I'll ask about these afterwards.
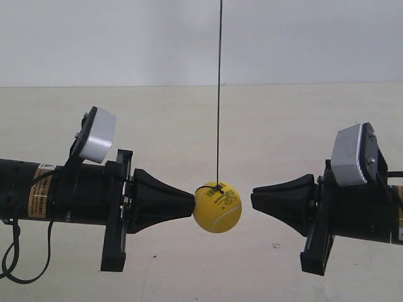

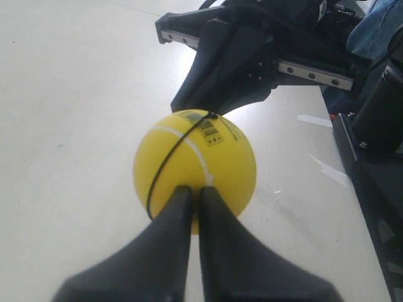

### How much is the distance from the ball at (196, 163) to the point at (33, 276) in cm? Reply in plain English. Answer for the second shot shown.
They're about 18.0 centimeters apart.

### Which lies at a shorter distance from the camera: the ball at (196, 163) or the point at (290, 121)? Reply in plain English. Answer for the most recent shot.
The ball at (196, 163) is closer.

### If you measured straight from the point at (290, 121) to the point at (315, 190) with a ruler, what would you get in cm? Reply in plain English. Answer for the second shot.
Straight line: 14.7 centimeters.

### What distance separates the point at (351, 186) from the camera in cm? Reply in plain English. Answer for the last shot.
Maybe 40.6 centimeters.

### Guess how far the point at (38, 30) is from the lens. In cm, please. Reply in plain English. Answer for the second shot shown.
Looks like 56.5 centimeters.

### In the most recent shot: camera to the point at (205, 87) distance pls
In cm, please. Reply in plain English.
The point at (205, 87) sits about 21.8 centimeters away.

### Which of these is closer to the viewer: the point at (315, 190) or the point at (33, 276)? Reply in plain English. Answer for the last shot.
Going with the point at (33, 276).

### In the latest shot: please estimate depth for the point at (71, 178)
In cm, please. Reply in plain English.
Approximately 31.1 centimeters.

